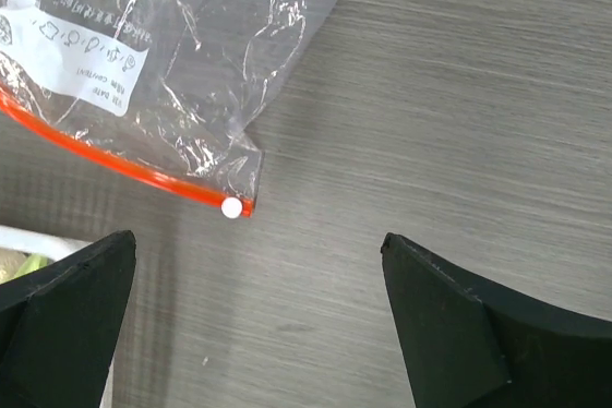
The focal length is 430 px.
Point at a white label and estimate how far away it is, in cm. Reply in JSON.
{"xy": [78, 61], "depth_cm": 31.2}
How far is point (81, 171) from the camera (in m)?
0.361
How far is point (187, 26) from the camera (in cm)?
32.8
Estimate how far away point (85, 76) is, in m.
0.323
